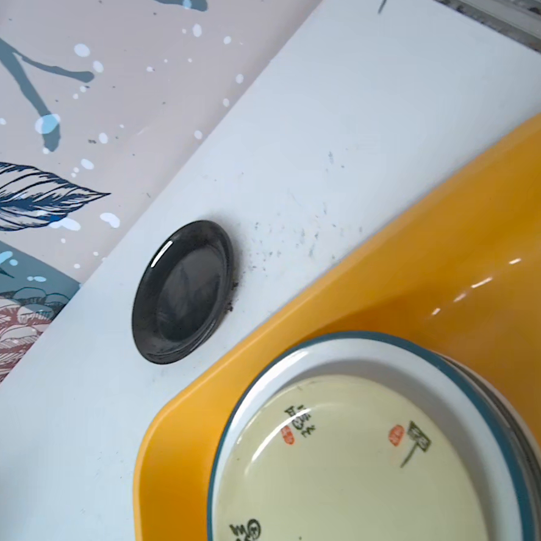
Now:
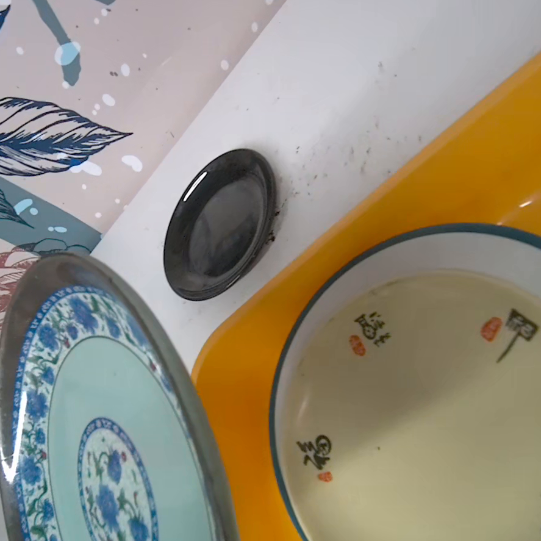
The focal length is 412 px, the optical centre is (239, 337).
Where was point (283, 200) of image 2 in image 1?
[242, 273]
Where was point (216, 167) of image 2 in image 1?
[181, 237]
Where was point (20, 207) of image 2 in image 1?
[0, 259]
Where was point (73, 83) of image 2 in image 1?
[53, 149]
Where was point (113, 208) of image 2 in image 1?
[91, 260]
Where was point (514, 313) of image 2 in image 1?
[412, 425]
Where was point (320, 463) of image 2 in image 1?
out of view
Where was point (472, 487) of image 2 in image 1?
out of view
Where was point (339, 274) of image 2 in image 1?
[274, 364]
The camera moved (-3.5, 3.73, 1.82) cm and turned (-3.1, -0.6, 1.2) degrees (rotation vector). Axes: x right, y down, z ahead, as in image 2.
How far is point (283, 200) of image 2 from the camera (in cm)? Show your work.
Match in image 1: (242, 273)
Lens distortion: small, but non-square pixels can throw off triangulation
Estimated depth ≈ 37.8 cm
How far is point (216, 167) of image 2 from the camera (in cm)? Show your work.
Match in image 1: (181, 237)
Lens distortion: small, but non-square pixels can throw off triangulation
Estimated depth ≈ 42.7 cm
